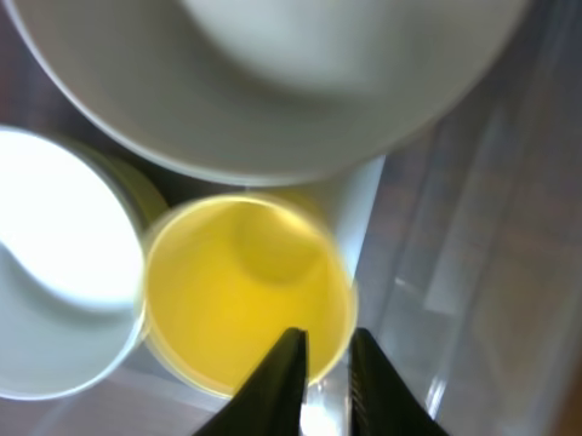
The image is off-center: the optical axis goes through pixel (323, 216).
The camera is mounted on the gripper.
Where does the yellow cup lie, in centimeters, relative to the point between the gripper's closed fingertips? Use camera axes x forward, y right, z up.
=> (11.4, -4.0, 0.2)
